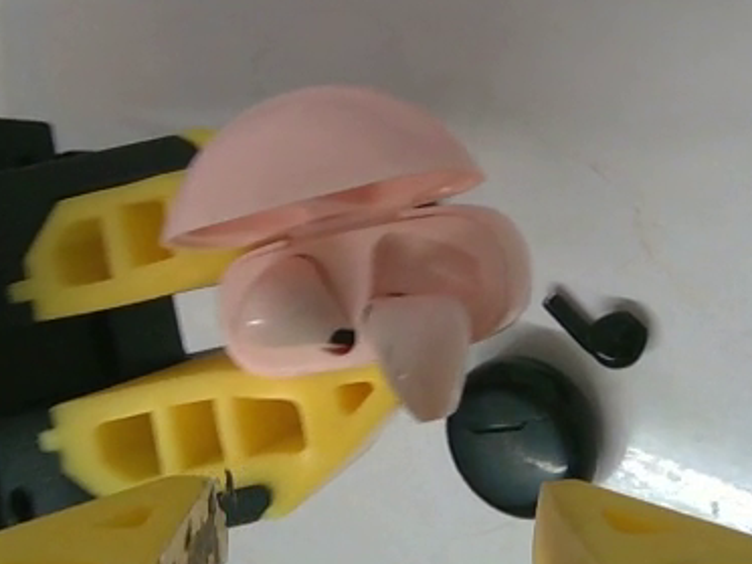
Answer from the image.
**Question:** Pushing the shut round black case seen at [526, 429] from its left side in the image, would it travel toward the middle or the edge of the photo?
(A) the edge
(B) the middle
**Answer:** A

**Question:** Before grasping, the arm should get the loose black earbud seen at [603, 332] into the image centre. Should the camera yaw right or left?
(A) right
(B) left
**Answer:** A

